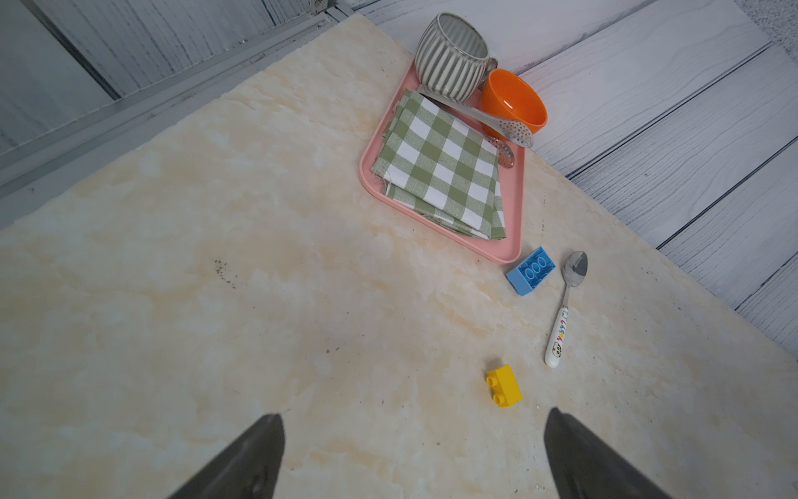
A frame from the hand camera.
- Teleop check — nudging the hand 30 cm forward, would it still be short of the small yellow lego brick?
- no
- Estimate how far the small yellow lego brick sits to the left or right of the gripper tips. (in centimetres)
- right: 9.1 cm
